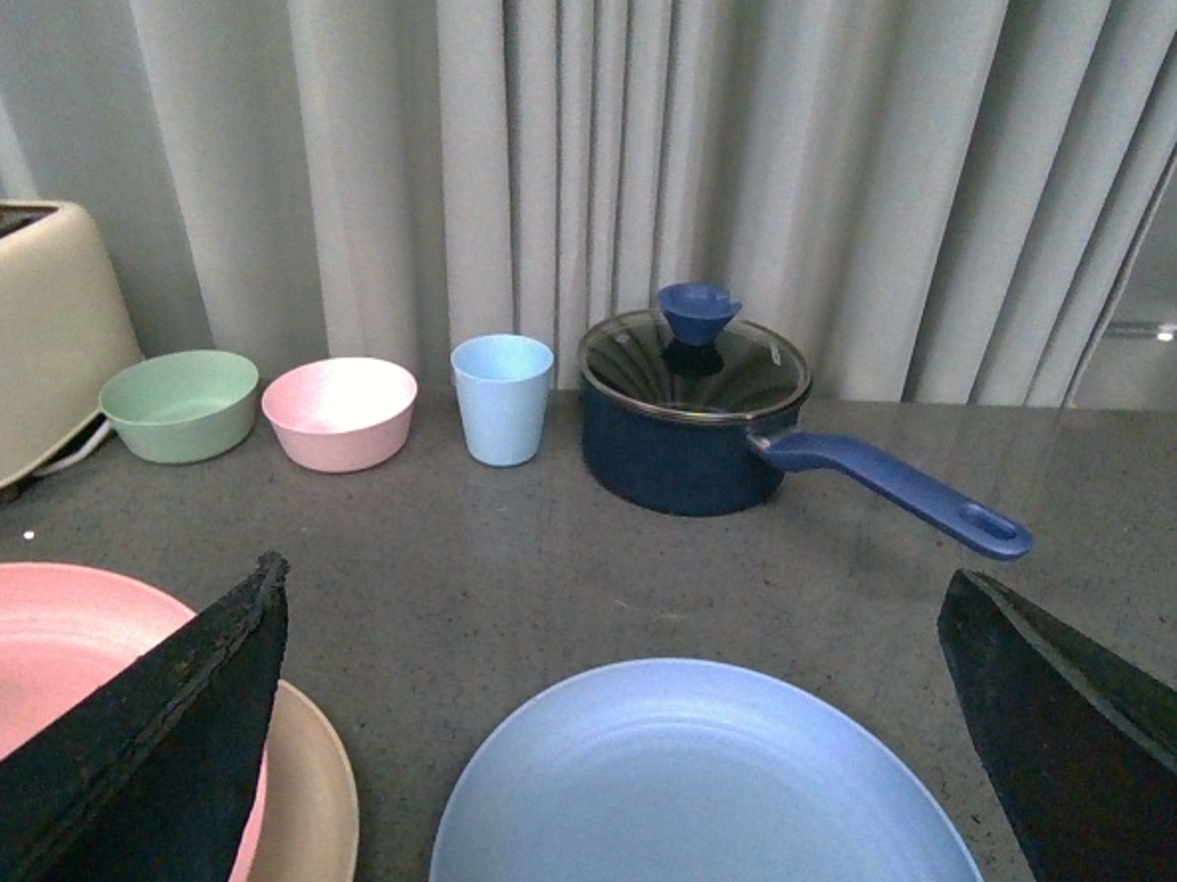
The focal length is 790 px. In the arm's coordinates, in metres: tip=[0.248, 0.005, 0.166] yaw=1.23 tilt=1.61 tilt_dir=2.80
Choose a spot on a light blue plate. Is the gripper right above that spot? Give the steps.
Light blue plate: pixel (650, 771)
Where the gripper would land: below the picture
Gap right in the picture ~ 0.038 m
Gap up in the picture ~ 0.172 m
Picture right, in the arm's axes = (cos(yaw), sin(yaw)) = (cos(1.23), sin(1.23)) = (0.334, 0.942)
Picture up, in the arm's axes = (-sin(yaw), cos(yaw)) = (-0.942, 0.334)
Move = gap right * picture right + gap up * picture up = 0.038 * (0.334, 0.942) + 0.172 * (-0.942, 0.334) = (-0.149, 0.093) m
Goal = tip + move = (0.248, 0.005) + (-0.149, 0.093) = (0.099, 0.098) m
Distance to move = sqrt((-0.149)**2 + 0.093**2) = 0.176 m
Lined up (within 0.02 m)? 0.176 >= 0.02, so no
